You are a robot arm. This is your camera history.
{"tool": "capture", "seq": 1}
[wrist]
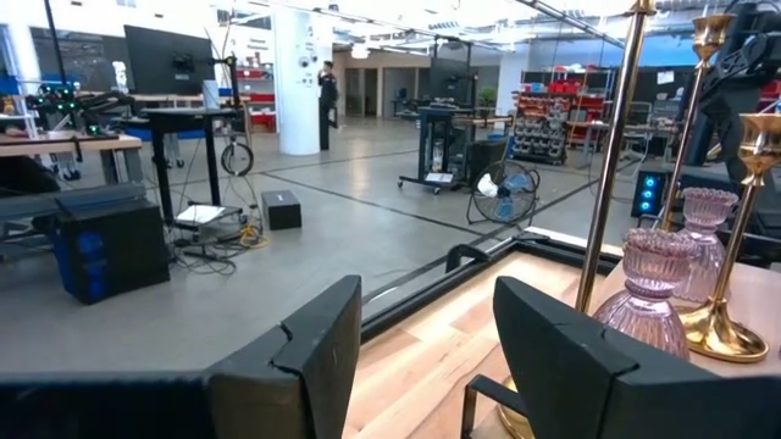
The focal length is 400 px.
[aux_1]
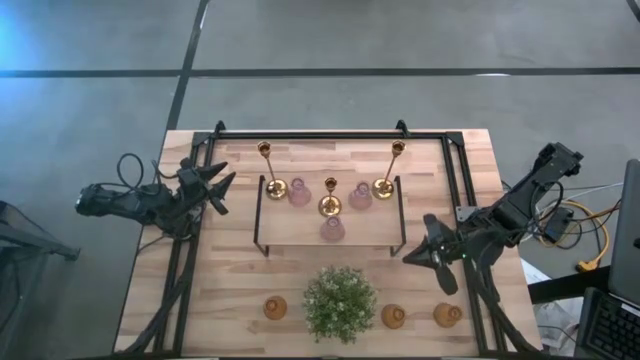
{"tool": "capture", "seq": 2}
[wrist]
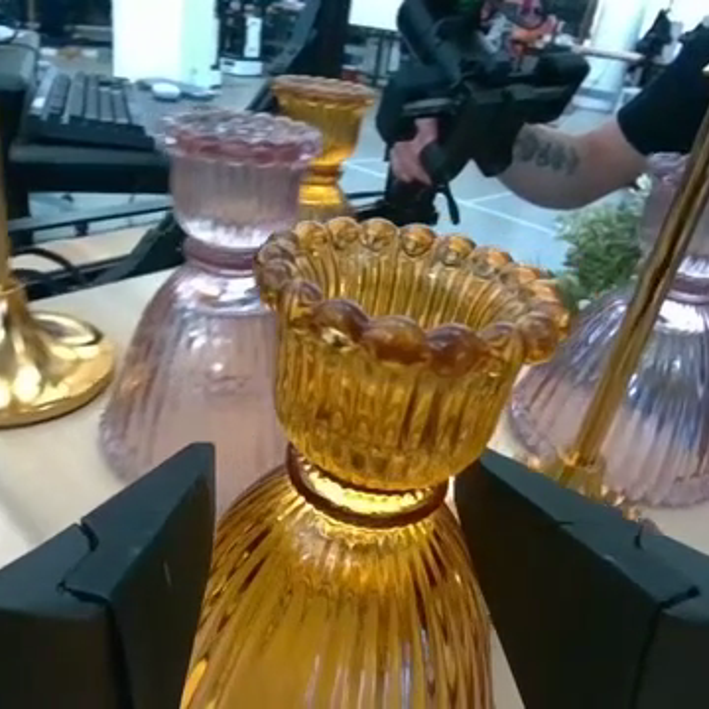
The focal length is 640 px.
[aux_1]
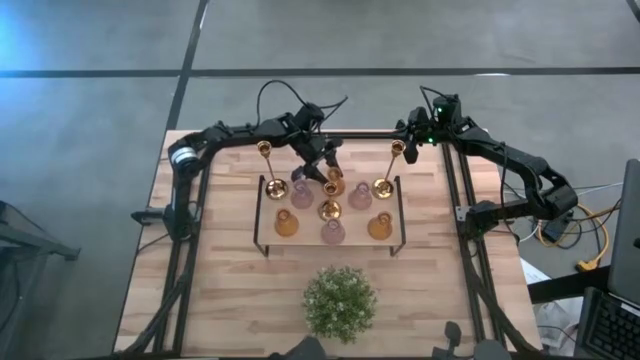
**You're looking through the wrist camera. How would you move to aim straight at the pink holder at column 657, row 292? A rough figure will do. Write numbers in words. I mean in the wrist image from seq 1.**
one hundred thirty-six millimetres to the right, fifty-six millimetres down

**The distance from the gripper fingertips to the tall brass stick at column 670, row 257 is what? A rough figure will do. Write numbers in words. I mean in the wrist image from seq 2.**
seventy-two millimetres

